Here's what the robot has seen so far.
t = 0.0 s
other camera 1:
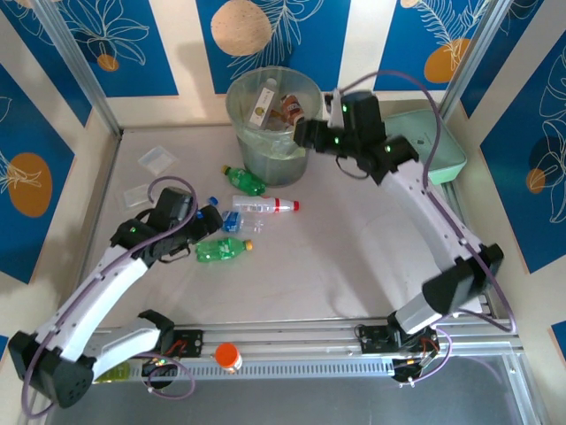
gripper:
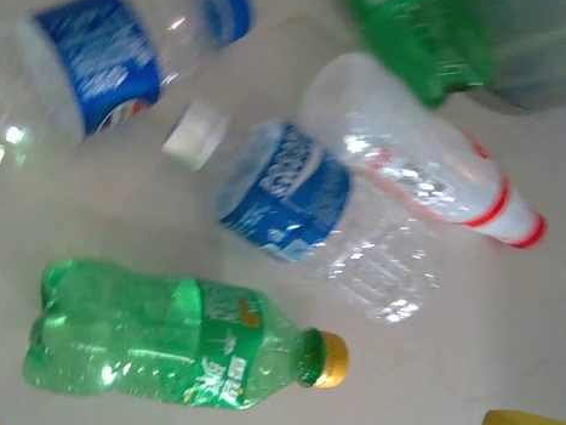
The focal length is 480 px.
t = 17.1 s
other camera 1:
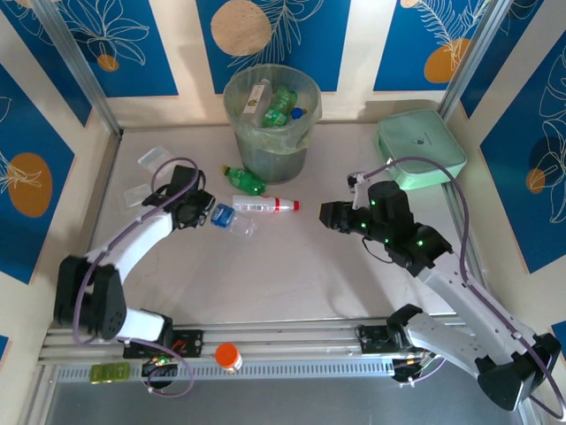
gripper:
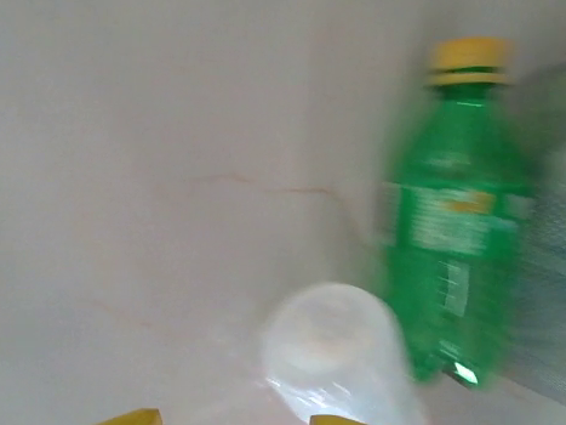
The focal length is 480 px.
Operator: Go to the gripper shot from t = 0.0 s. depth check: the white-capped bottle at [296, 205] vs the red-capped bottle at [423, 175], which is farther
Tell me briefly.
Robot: I think the red-capped bottle.
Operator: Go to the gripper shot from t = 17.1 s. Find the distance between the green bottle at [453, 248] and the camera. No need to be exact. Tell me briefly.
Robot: Maybe 21 cm.
